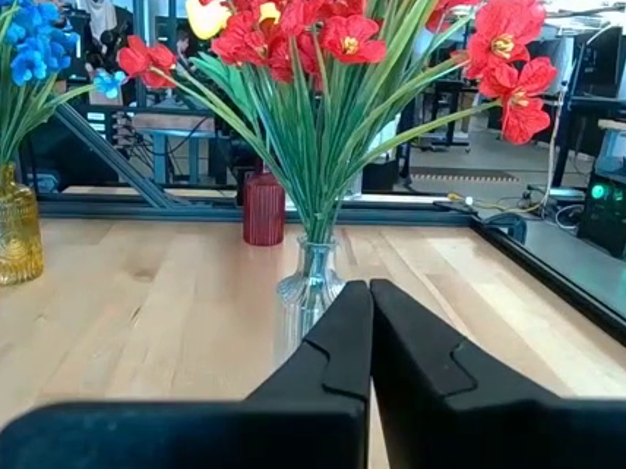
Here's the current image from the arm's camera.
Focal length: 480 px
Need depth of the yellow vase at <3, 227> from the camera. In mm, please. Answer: Estimated at 500 mm.
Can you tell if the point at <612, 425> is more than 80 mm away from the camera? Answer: no
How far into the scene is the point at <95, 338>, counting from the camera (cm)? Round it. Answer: That's 42 cm.
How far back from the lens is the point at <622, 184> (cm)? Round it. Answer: Its depth is about 319 cm.
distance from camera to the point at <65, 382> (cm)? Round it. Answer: Roughly 36 cm.
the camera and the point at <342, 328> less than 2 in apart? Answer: no
